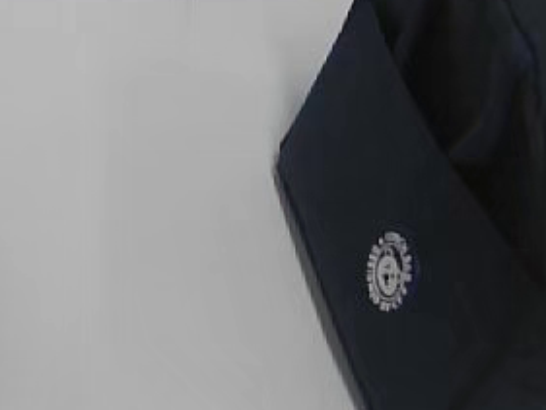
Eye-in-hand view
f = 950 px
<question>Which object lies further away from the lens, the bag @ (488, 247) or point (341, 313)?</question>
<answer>point (341, 313)</answer>
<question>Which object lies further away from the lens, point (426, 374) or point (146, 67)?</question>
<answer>point (146, 67)</answer>
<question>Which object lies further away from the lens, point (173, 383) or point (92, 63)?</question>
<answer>point (92, 63)</answer>
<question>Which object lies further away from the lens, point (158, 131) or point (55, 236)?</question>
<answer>point (158, 131)</answer>
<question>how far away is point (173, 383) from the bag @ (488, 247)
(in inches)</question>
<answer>5.6 inches</answer>
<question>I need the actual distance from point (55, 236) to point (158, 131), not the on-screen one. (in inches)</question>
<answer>3.9 inches</answer>
